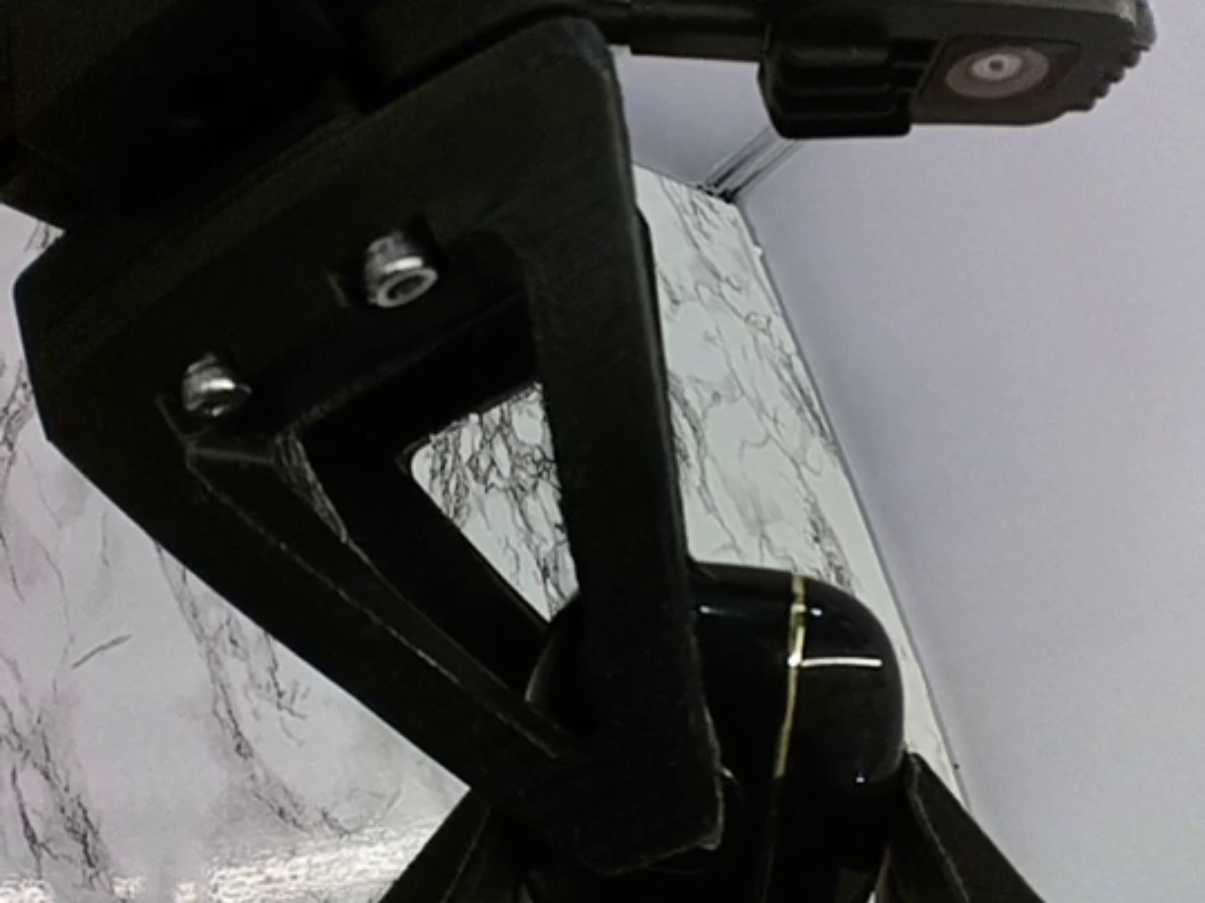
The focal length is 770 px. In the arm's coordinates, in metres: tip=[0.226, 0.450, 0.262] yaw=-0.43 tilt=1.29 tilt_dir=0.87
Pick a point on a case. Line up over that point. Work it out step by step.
Case: pixel (817, 736)
Going straight down, the gripper lands at: (704, 798)
Gap right in the image ≈ -0.005 m, after correcting for the viewing angle (in raw pixels, the point is right of the landing spot)
Gap up in the image ≈ 0.002 m
Image right, in the arm's axes = (cos(yaw), sin(yaw)) = (cos(-0.43), sin(-0.43)) = (0.909, -0.417)
Image up, in the arm's axes = (-sin(yaw), cos(yaw)) = (0.417, 0.909)
Move = gap right * image right + gap up * image up = -0.005 * (0.909, -0.417) + 0.002 * (0.417, 0.909) = (-0.004, 0.004) m
Target = tip + move = (0.226, 0.450) + (-0.004, 0.004) = (0.222, 0.454) m
Distance to move = sqrt((-0.004)^2 + 0.004^2) = 0.006 m
Lined up already (within 0.02 m)? 0.006 < 0.02, so yes
